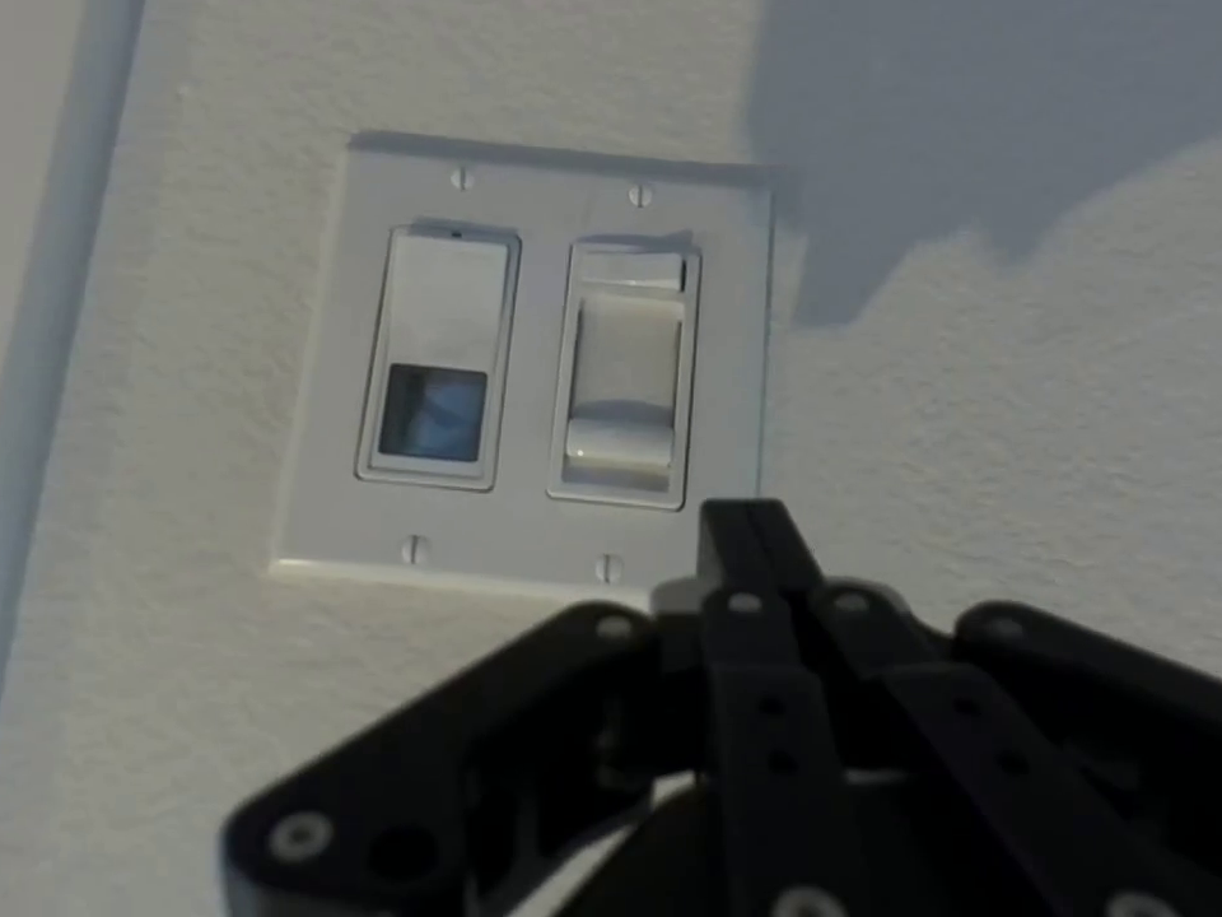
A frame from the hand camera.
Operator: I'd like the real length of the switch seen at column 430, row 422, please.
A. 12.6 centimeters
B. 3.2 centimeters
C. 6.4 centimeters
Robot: C. 6.4 centimeters
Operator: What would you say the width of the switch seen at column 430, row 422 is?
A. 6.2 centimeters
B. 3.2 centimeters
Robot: B. 3.2 centimeters
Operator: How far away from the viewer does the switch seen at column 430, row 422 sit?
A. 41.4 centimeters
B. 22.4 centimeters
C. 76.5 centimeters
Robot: B. 22.4 centimeters
